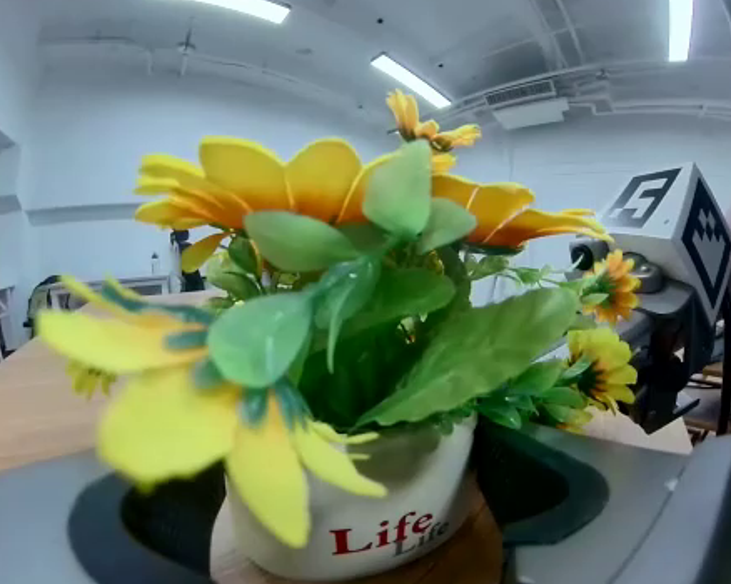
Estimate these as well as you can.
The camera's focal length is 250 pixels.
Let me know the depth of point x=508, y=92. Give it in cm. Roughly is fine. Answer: Seen from the camera, point x=508, y=92 lies at a depth of 250 cm.
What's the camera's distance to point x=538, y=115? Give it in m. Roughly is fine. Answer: From where the picture was taken, point x=538, y=115 is about 2.63 m away.
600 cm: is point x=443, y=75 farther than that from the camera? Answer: no
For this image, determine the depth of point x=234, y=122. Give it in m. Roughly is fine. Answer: The camera sees point x=234, y=122 at a depth of 2.52 m.
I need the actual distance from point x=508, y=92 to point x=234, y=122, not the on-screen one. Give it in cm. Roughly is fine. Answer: The vector from point x=508, y=92 to point x=234, y=122 has a length of 342 cm.
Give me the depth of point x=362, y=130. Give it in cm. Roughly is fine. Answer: Point x=362, y=130 appears at a camera distance of 375 cm.
